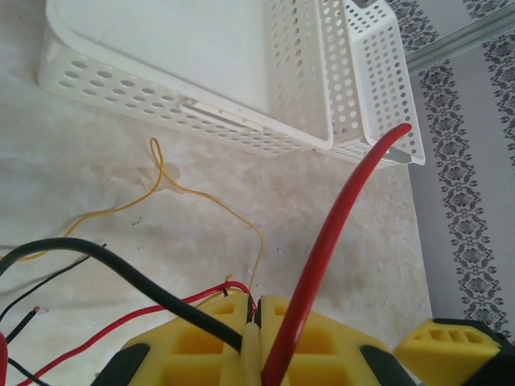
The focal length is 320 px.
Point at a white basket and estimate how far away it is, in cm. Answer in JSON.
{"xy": [229, 71], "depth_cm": 35.5}
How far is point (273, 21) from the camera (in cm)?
40.5
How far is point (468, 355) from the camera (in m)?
0.205
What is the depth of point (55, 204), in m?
0.213
